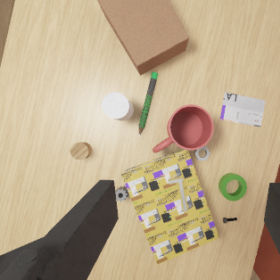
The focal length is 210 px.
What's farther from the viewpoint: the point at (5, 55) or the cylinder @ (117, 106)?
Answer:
The point at (5, 55), by depth.
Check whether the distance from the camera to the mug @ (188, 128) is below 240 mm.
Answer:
nope
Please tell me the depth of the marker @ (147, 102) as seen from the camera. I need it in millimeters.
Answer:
I'd say 389 mm.
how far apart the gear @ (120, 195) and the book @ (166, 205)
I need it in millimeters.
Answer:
I'd say 85 mm.
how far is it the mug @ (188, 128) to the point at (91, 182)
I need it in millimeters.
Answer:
About 202 mm, straight-line.
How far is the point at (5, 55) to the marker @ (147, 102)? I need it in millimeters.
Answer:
Around 242 mm.
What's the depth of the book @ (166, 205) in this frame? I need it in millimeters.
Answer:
Its depth is about 369 mm.
